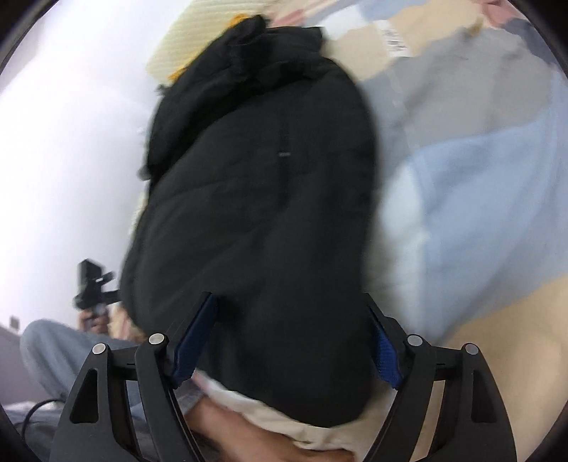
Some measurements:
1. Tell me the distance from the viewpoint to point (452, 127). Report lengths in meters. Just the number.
0.104
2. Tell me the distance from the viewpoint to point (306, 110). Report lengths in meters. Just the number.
0.179
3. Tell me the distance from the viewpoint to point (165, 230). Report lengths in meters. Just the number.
0.194
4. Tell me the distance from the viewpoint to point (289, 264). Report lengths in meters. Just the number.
0.118
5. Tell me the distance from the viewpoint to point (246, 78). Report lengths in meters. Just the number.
0.244
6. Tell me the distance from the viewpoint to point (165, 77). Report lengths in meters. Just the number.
1.020
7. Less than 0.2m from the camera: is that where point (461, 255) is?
Yes.
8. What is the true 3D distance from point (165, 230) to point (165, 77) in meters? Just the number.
1.511
